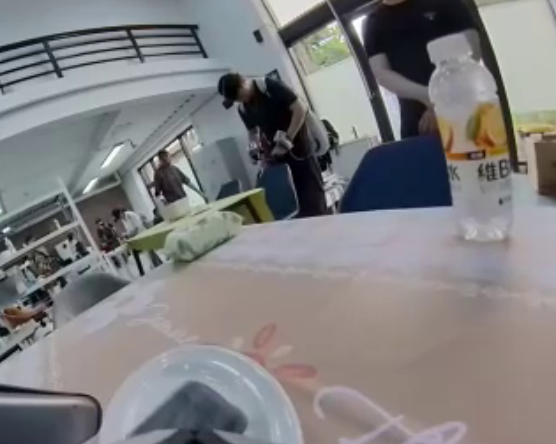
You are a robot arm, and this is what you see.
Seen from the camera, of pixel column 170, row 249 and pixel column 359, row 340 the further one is pixel column 170, row 249.
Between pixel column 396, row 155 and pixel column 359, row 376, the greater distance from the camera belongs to pixel column 396, row 155.
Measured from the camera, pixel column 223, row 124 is 448.7 centimetres away.
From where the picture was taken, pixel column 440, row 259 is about 25.9 centimetres away.
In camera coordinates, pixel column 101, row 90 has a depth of 270.8 centimetres.
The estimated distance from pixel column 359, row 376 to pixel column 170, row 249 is 46.4 centimetres.
